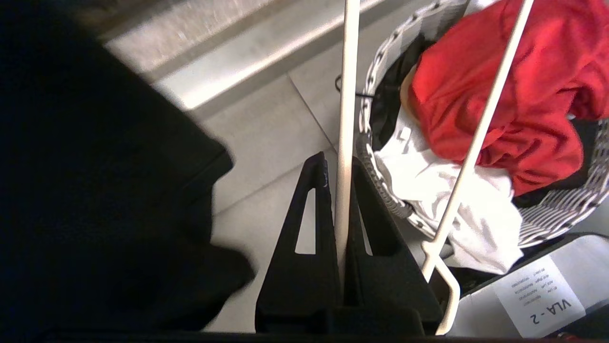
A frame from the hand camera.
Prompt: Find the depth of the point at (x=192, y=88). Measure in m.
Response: 0.706 m

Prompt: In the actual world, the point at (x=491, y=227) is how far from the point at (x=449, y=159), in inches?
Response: 3.8 in

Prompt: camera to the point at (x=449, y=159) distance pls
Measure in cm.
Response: 40.0 cm

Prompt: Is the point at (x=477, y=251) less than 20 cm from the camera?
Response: no

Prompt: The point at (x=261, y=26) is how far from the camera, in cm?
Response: 63.0 cm

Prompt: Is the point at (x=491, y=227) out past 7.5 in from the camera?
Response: yes

